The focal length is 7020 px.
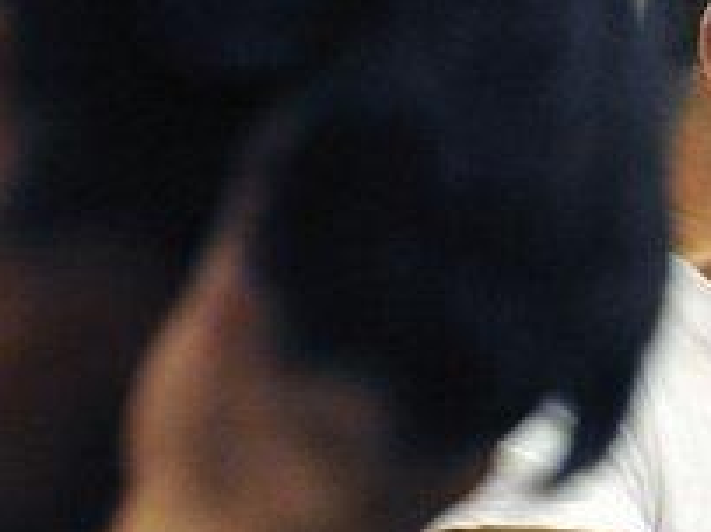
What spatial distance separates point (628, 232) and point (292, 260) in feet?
0.34

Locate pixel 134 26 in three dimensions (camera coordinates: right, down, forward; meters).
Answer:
(-0.06, -0.06, 1.82)

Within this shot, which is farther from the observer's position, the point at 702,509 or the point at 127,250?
the point at 702,509

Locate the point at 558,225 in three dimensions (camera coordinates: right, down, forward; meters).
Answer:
(0.05, -0.01, 1.83)

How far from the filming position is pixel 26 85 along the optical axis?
184 centimetres

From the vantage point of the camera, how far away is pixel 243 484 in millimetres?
1884

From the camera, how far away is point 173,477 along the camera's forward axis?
6.14 ft

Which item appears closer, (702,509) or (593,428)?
(593,428)

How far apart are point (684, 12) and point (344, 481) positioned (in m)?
2.18

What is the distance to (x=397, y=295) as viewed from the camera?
1.81m

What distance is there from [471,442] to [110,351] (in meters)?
0.10

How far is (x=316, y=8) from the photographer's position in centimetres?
180

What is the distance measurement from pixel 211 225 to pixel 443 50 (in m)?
0.08

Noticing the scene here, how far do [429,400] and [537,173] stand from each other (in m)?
0.08

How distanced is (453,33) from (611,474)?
5.63 feet

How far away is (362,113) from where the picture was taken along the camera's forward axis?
1.80 metres

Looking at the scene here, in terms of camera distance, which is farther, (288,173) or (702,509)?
(702,509)

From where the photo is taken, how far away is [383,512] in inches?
74.6

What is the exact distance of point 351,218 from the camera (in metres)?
1.81

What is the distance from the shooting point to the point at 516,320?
1833 mm

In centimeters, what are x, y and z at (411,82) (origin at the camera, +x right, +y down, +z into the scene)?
(1, -5, 180)
